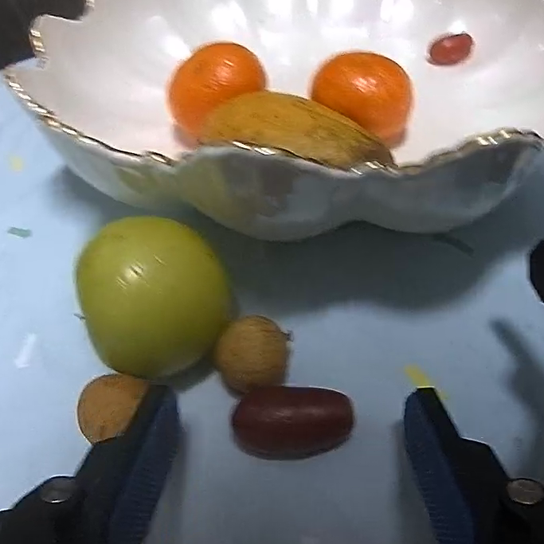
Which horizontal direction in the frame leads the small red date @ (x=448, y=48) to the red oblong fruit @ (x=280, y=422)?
left
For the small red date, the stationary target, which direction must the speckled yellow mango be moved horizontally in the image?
right
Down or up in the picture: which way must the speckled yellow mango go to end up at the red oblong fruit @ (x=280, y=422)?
down
